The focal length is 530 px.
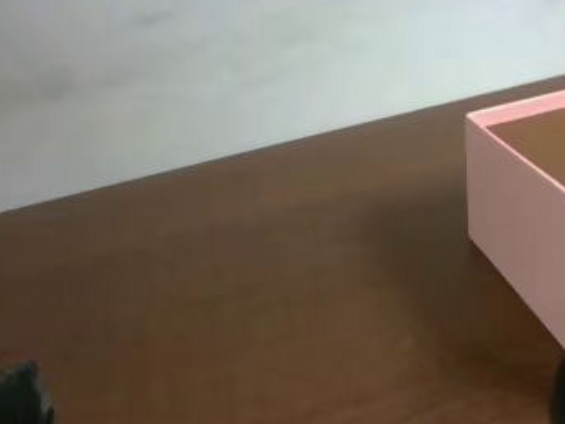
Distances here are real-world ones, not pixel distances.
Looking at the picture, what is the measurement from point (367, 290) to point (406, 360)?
0.07 meters

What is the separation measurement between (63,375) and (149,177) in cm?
29.7

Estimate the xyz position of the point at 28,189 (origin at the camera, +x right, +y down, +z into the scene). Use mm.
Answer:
(-291, -27, 620)

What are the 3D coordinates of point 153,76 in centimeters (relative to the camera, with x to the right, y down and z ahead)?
(-14.0, -14.8, 57.9)

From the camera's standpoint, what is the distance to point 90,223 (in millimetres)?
554

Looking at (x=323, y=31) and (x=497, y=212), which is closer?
(x=497, y=212)

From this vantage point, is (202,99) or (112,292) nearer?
(112,292)

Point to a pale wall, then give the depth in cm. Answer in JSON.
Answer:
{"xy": [189, 15], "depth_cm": 55.4}

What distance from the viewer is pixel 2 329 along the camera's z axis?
0.43m

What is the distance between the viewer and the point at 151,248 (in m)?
0.49

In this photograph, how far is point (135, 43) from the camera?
56.0 cm

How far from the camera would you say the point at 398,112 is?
640mm

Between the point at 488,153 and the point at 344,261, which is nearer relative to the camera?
the point at 488,153

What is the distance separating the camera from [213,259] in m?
0.45

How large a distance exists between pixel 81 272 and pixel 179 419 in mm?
210

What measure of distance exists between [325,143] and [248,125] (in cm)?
9.2

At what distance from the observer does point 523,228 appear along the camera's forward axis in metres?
0.32

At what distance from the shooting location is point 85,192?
0.63 meters
